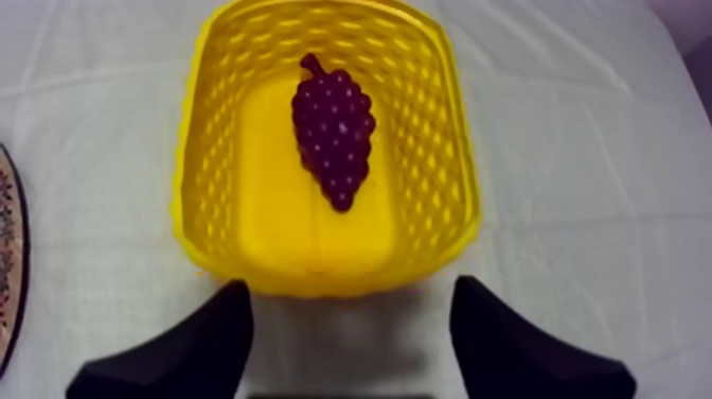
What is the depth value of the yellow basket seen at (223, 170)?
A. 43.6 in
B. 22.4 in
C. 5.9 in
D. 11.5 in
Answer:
D. 11.5 in
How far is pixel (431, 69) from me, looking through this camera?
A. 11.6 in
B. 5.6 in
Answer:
A. 11.6 in
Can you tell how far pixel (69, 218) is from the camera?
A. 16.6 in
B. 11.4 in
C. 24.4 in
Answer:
B. 11.4 in
